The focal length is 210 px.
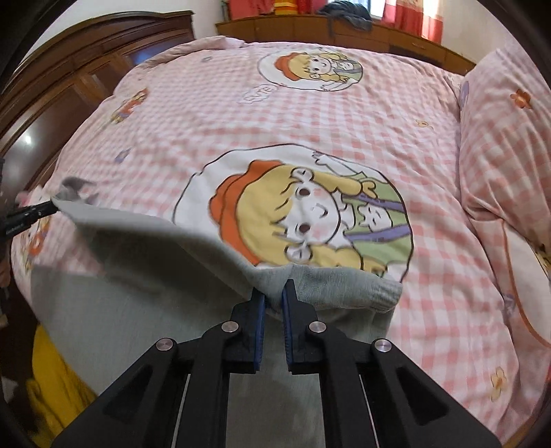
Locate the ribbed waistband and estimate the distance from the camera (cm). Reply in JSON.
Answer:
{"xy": [388, 295], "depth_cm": 11.2}

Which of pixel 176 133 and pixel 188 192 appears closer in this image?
pixel 188 192

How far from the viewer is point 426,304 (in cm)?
18.6

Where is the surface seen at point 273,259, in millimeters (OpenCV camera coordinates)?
(-2, 31, 234)

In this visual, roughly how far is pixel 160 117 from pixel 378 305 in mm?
654

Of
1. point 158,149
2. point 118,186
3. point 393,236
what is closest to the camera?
point 393,236

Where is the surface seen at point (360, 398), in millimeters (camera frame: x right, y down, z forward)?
(23, 45, 41)

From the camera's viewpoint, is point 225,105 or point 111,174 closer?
point 111,174

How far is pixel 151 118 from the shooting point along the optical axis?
1.594 feet

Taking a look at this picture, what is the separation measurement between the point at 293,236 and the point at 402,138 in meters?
0.318

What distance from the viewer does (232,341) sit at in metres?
0.068

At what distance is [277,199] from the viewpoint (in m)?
0.281

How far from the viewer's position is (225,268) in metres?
0.124

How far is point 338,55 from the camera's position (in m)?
0.504

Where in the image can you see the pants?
(144, 297)

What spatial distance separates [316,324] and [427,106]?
69.6 centimetres

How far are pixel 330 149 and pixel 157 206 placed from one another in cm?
29.3

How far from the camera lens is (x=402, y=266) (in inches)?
8.37

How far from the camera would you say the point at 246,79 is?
0.536 meters
